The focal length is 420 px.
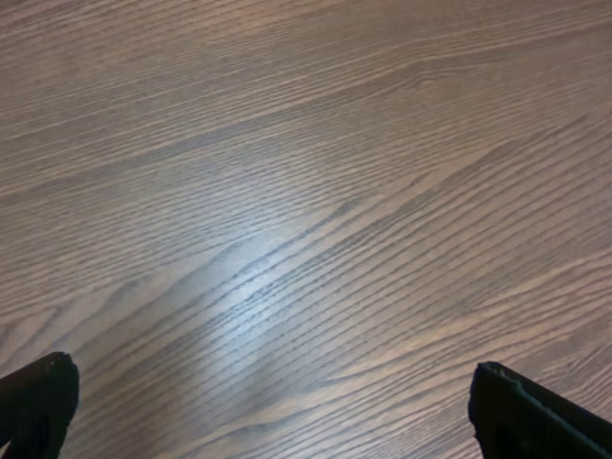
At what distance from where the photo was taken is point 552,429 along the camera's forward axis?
0.072 m

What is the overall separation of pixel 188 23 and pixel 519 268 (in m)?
0.356

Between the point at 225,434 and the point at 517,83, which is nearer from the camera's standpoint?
the point at 225,434

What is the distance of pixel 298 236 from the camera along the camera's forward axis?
12.95 inches

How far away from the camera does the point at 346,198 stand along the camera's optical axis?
1.135 ft

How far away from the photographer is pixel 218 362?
292 mm

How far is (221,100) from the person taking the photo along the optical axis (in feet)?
1.119

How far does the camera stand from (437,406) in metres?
0.323

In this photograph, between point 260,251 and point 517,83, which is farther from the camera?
point 517,83

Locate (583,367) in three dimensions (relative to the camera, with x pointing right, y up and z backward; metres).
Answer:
(0.231, -0.116, -0.360)

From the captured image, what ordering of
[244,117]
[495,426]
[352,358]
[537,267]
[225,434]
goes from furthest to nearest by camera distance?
[537,267], [244,117], [352,358], [225,434], [495,426]

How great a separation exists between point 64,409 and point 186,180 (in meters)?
0.247

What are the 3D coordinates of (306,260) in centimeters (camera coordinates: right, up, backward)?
(0.0, -2.4, -32.5)

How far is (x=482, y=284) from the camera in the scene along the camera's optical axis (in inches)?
14.06

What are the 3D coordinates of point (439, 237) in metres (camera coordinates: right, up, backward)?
(0.111, -0.007, -0.358)

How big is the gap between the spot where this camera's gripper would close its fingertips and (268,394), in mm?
218

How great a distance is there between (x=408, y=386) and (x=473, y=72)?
0.298 m

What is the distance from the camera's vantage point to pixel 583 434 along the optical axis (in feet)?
0.216

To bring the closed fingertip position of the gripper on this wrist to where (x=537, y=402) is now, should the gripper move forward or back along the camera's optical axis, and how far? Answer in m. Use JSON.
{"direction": "back", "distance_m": 0.019}

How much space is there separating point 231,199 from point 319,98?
12.1 centimetres

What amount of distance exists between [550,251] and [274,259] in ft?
0.812

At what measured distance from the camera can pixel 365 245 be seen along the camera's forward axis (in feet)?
1.116

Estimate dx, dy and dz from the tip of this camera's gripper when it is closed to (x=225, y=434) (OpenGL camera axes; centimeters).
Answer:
(-4.8, -10.8, -18.7)

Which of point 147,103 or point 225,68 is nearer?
point 147,103

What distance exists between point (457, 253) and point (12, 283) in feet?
1.122

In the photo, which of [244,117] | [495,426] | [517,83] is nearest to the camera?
[495,426]

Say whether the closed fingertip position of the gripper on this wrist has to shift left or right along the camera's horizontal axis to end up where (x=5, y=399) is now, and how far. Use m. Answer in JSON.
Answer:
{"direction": "left", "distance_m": 0.044}
